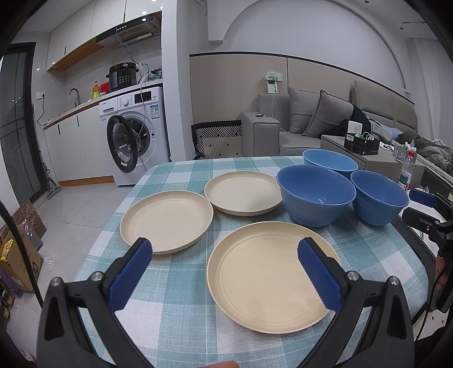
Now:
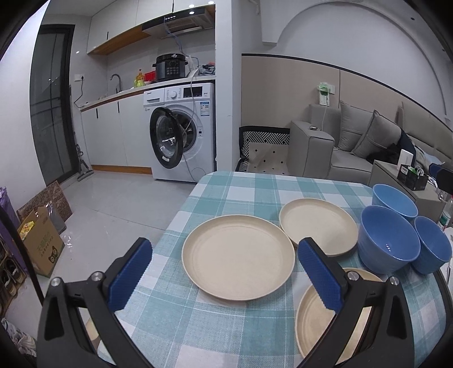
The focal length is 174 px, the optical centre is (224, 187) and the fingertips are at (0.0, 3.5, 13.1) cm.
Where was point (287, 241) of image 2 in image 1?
[207, 204]
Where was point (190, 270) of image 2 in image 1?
[128, 237]
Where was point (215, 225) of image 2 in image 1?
[150, 202]
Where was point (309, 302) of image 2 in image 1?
[225, 253]
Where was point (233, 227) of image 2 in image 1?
[165, 202]
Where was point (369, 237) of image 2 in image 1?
[288, 192]
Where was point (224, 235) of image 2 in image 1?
[157, 209]
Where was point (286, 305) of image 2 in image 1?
[206, 258]
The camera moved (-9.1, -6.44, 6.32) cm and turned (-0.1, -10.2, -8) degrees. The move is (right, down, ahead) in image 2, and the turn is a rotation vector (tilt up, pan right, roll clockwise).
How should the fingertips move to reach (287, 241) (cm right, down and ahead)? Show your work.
In image 1: (207, 204)
Lens distortion: too large to triangulate
Estimated depth ≈ 29.9 cm
Right of the camera ≈ 11.6 cm
Down from the camera ≈ 10.0 cm
From the fingertips = (right, down, depth) − fingertips = (11.6, 10.0, 29.9) − (0.0, 3.5, 13.1) = (11.6, 6.5, 16.8) cm
Between the fingers? no
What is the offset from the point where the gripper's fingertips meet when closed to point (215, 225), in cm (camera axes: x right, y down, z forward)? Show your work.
In image 1: (150, 202)
Lens distortion: too large to triangulate
Estimated depth ≈ 35.5 cm
Right of the camera ≈ -1.9 cm
Down from the camera ≈ 7.9 cm
From the fingertips = (right, down, depth) − fingertips = (-1.9, 7.9, 35.5) − (0.0, 3.5, 13.1) = (-1.9, 4.4, 22.4) cm
Between the fingers? no
